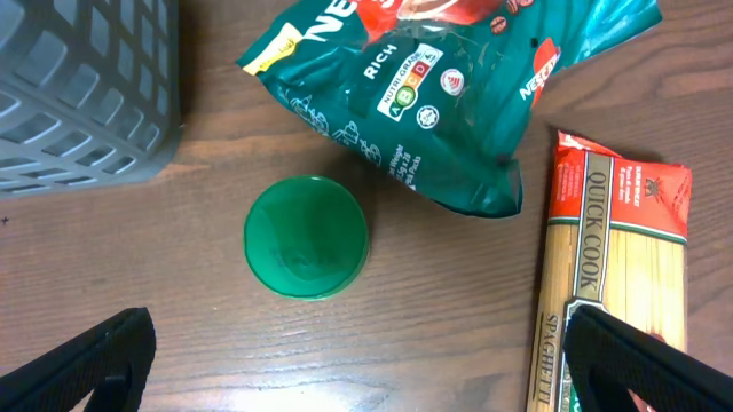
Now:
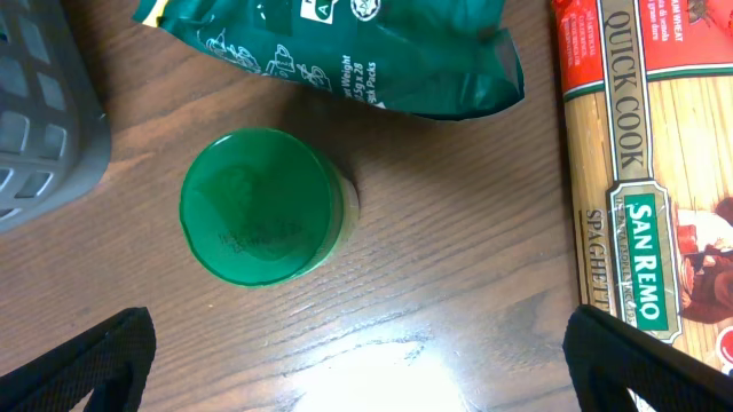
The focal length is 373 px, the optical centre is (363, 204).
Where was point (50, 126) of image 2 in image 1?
[152, 125]
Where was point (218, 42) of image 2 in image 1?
[302, 103]
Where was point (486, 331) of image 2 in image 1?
[444, 395]
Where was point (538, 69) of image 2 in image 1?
[534, 194]
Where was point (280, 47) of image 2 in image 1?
[351, 123]
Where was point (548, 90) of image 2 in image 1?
[538, 212]
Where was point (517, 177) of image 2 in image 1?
[499, 273]
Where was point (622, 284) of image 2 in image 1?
[563, 381]
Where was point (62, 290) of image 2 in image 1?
[86, 257]
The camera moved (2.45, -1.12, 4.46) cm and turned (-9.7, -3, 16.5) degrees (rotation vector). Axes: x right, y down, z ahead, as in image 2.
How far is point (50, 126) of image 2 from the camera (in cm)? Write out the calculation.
Match in image 1: (152, 125)
Lens distortion: small
Without the rotation = (152, 125) rotated by (9.7, 3, -16.5) degrees = (147, 123)
Shift in x = 147 − 50 = 97 px
Pixels from centre = 147 − 363 = -216 px
Depth = (focal length × move right − pixels from centre × move ahead) / shift = (373 × 2.45 − (-216) × 4.46) / 97 = (913.85 − (-963.36)) / 97 = 1877.21 / 97 = 19.4 cm
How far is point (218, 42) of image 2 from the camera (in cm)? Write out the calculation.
Match in image 1: (302, 103)
Lens distortion: small
Without the rotation = (302, 103) rotated by (9.7, 3, -16.5) degrees = (282, 54)
Shift in x = 282 − 218 = 64 px
Pixels from centre = 282 − 363 = -81 px
Depth = (focal length × move right − pixels from centre × move ahead) / shift = (373 × 2.45 − (-81) × 4.46) / 64 = (913.85 − (-361.26)) / 64 = 1275.11 / 64 = 19.9 cm
